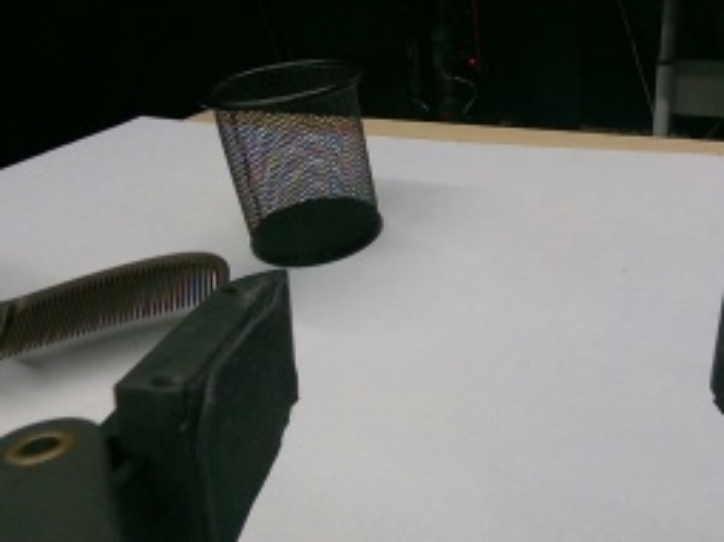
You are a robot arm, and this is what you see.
i need the depth for the spot at (609, 86)
Tell me briefly.
196.1 cm, roughly.
From this vantage point, how far off is the spot at (191, 410)? Tell me briefly.
6.6 cm from the camera.
What's the range from the camera to the spot at (563, 469)? Tell me briefly.
Estimated at 20.9 cm.
Is the camera more than 17 cm away from the spot at (21, 384)?
yes
What distance is the spot at (410, 520) from the camera at? Tell me briefly.
20.5 cm from the camera.
Depth to the spot at (299, 43), please. Tell me briefly.
169.1 cm from the camera.
